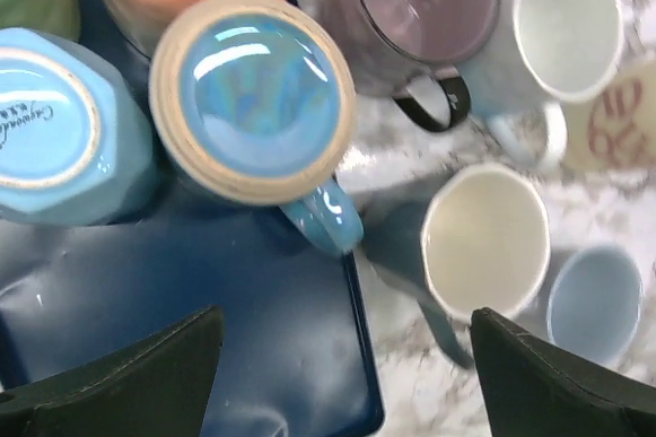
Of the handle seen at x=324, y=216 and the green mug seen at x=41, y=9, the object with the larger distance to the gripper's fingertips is the green mug.
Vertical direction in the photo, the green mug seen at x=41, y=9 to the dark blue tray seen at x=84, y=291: down.
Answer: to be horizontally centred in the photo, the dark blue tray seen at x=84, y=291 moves right.
